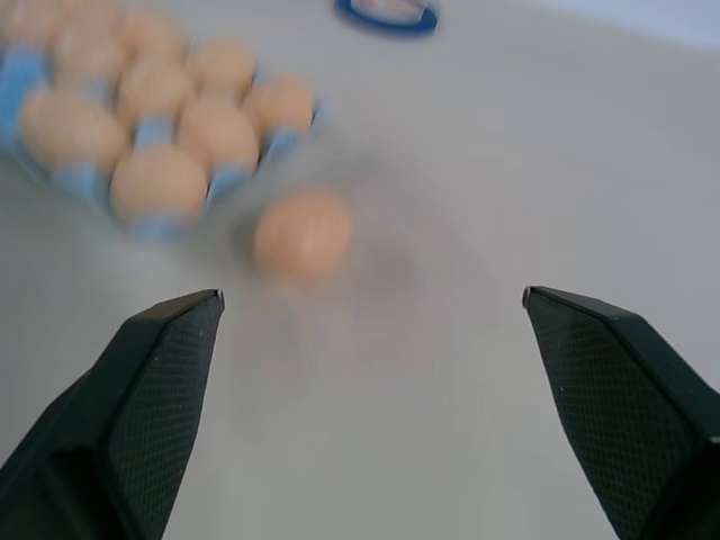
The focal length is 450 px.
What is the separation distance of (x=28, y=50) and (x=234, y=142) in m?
0.145

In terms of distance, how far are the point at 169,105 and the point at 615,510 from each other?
0.276 meters

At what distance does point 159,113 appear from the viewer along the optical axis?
25.1 cm

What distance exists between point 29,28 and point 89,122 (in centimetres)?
11.5

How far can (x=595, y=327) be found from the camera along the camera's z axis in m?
0.076

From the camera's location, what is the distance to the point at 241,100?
11.17 inches

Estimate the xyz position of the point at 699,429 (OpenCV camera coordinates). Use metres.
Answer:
(0.045, 0.020, 0.056)

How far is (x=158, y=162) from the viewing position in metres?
0.213

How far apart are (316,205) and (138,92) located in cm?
12.9

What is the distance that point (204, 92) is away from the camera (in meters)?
0.271

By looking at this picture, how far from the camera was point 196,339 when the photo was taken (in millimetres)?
87

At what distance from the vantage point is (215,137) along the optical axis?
9.42 inches

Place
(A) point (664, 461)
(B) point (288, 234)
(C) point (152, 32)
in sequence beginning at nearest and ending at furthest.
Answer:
1. (A) point (664, 461)
2. (B) point (288, 234)
3. (C) point (152, 32)

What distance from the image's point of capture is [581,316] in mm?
80

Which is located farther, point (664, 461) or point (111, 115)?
point (111, 115)

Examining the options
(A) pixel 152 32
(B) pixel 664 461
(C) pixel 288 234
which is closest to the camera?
(B) pixel 664 461

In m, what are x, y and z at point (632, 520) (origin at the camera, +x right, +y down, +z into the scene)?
(0.042, 0.037, 0.065)

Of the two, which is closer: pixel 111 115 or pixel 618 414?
pixel 618 414

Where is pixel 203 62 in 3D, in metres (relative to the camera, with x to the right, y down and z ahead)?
(-0.094, -0.132, 0.278)

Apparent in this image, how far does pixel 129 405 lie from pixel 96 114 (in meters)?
0.223

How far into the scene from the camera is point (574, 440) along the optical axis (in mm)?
81
